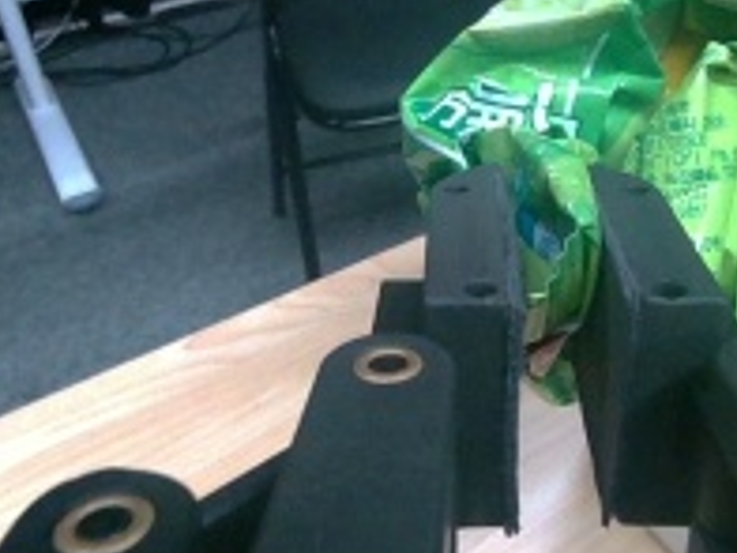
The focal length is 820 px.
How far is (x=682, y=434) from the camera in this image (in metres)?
0.080

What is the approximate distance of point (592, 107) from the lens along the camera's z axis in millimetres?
120

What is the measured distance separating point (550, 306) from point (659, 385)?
0.062 feet

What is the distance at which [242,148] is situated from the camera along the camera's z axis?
166.9 centimetres

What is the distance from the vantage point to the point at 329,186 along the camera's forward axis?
5.018 ft

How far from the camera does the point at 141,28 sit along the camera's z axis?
2.051 metres

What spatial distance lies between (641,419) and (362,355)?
29 mm

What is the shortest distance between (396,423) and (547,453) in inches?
14.29

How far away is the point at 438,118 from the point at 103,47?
2037 mm

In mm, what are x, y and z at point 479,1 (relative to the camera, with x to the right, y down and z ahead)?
(160, -395, 1140)

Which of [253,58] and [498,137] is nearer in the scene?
[498,137]

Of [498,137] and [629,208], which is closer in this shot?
[629,208]

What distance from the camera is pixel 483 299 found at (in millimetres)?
79

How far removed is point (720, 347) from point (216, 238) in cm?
143.3

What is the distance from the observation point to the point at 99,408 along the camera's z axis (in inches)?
17.89

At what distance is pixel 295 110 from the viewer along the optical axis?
1.032 m

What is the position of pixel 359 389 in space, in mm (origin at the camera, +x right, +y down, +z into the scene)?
(-1, 9, 71)

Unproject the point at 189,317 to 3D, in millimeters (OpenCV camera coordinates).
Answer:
(-277, 63, 1343)

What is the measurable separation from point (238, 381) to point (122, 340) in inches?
35.95

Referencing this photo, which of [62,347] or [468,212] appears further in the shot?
[62,347]

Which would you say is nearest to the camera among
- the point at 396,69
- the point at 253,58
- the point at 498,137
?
the point at 498,137

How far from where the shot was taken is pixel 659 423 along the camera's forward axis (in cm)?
8.0

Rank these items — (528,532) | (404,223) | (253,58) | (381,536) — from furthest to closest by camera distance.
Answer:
(253,58)
(404,223)
(528,532)
(381,536)
